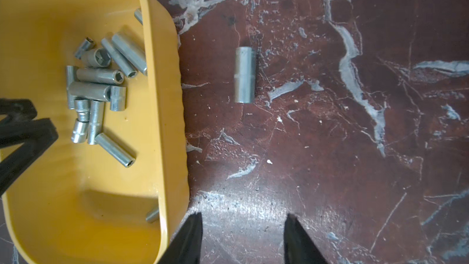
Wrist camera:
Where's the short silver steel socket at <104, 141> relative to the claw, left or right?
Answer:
I'd say left.
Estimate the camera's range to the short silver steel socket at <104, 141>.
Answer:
I'd estimate 21.6 cm.
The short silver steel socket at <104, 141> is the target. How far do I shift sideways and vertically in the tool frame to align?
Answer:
The gripper should go 15.0 cm to the left and 3.6 cm down.
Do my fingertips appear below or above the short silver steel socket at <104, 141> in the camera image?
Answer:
In the camera image, the fingertips are below the short silver steel socket at <104, 141>.
